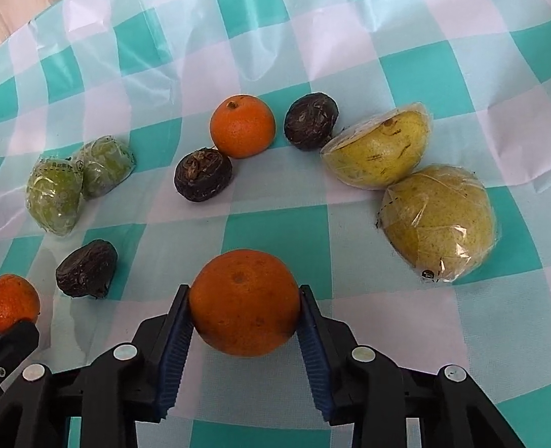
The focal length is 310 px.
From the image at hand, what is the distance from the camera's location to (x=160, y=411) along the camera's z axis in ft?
0.212

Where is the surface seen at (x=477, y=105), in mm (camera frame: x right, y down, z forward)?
(140, -78, 169)

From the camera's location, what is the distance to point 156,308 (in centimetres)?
15.0

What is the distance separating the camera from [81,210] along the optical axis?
0.718 ft

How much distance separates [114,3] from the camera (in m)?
0.210

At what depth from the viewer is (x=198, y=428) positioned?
0.108 metres

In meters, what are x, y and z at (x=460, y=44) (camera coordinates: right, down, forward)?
(0.136, -0.126, 0.168)

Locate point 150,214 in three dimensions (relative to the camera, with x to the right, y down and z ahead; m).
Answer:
(-0.083, -0.006, 0.197)

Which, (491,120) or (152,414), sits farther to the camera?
(491,120)

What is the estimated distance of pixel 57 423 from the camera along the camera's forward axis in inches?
2.13

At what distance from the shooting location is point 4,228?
0.760ft

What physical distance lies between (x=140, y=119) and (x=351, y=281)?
238mm

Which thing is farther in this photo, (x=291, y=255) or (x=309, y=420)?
(x=291, y=255)

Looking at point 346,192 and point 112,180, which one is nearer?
point 346,192

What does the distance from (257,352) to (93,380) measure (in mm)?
57

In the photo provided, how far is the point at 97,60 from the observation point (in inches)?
9.53

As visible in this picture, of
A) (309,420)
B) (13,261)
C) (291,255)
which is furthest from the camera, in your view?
(13,261)

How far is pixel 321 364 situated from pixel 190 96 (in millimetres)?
244

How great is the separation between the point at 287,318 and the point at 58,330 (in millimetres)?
149

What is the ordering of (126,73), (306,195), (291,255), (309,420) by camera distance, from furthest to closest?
1. (126,73)
2. (306,195)
3. (291,255)
4. (309,420)

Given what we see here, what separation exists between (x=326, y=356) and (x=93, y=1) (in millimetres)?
340

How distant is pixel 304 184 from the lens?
7.19 inches

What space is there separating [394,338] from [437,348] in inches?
0.79
